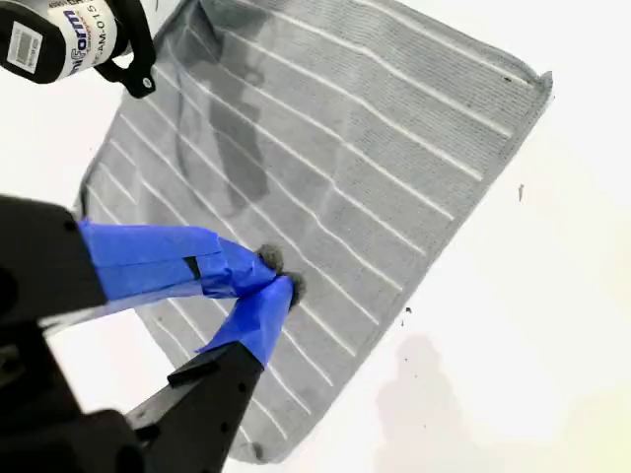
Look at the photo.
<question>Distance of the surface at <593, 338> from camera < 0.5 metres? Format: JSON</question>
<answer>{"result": true}</answer>
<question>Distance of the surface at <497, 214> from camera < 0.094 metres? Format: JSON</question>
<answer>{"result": false}</answer>
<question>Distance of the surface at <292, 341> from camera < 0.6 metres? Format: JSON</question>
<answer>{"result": true}</answer>
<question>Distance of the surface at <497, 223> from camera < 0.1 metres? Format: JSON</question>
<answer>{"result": false}</answer>
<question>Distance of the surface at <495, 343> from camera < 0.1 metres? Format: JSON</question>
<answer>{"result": false}</answer>
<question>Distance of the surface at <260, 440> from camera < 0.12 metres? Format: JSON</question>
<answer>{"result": false}</answer>
